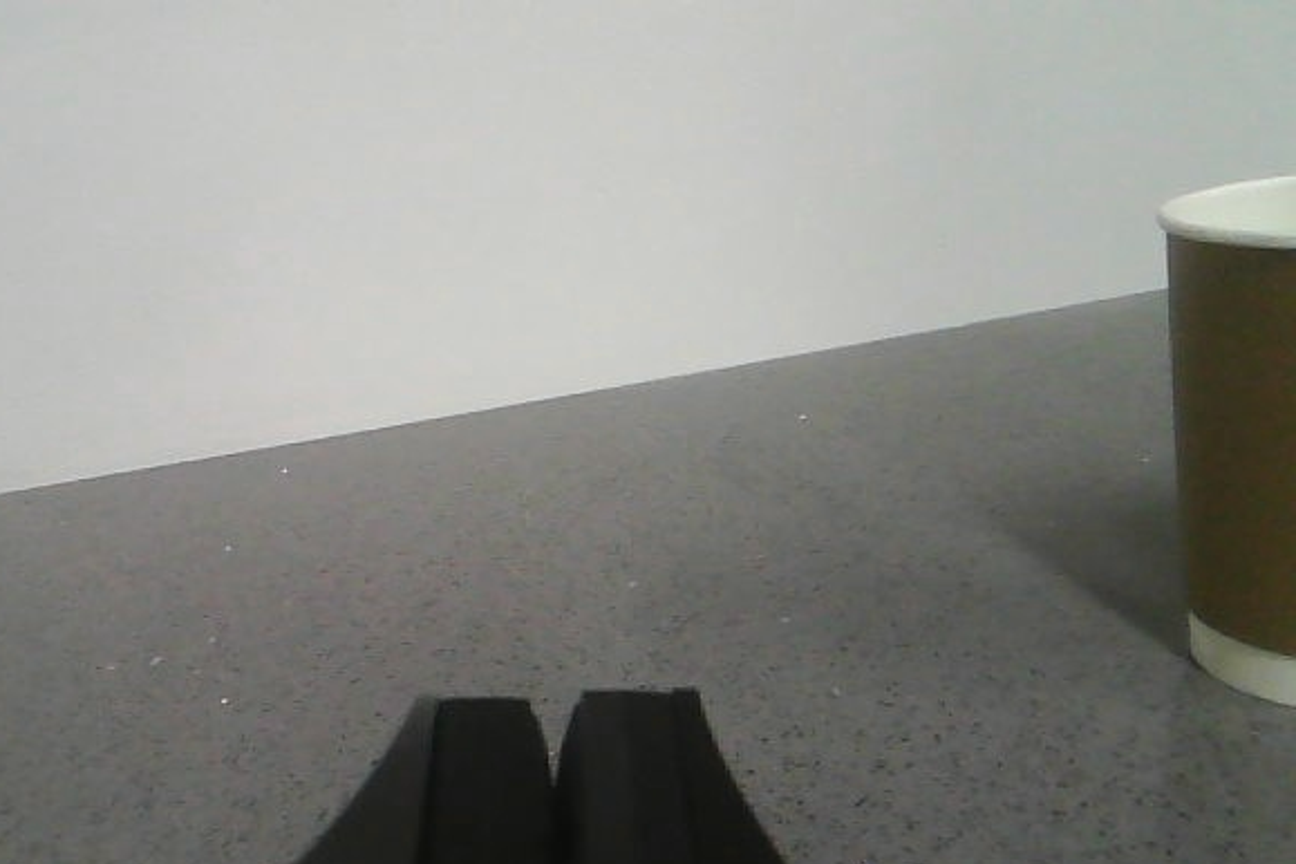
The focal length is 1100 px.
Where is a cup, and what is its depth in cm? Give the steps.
Location: (1234, 428)
Edge pixels: (1226, 186), (1226, 681)
Span in the image = 681 − 186 = 495 px
Real span ≈ 14.1 cm
Depth = focal length × real span / span in the image = 1100 × 14.1 / 495 = 31.3 cm
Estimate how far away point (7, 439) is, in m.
0.65
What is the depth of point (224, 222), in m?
0.63
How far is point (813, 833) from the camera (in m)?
0.28
